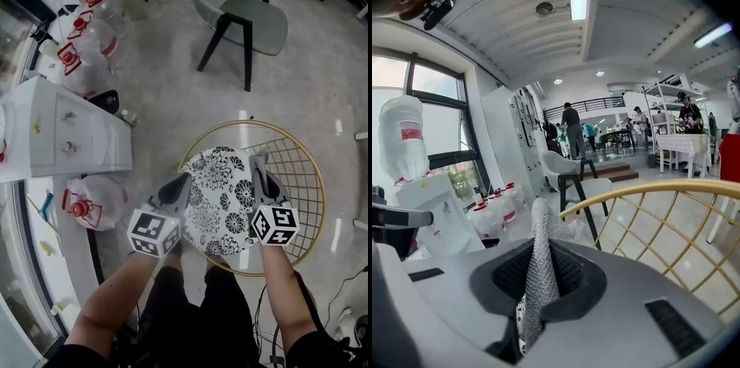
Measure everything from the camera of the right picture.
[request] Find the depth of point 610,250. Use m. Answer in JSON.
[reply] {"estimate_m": 0.73}
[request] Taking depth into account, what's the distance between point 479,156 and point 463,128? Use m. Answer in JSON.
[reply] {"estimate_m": 0.52}
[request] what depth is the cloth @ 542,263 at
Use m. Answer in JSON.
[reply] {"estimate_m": 0.08}
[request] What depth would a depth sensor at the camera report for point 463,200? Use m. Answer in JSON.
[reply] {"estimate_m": 1.18}
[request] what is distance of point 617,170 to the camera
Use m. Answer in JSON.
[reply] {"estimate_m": 2.18}
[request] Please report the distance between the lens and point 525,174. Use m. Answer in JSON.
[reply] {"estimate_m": 1.40}
